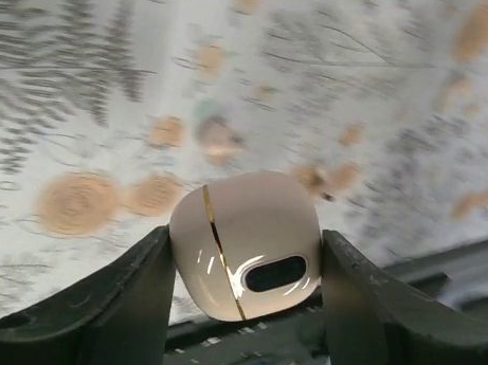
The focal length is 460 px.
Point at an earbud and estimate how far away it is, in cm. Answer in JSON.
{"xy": [242, 222], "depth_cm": 12.6}
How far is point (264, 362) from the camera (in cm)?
43.2
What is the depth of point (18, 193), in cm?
20.8
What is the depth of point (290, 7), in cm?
23.1
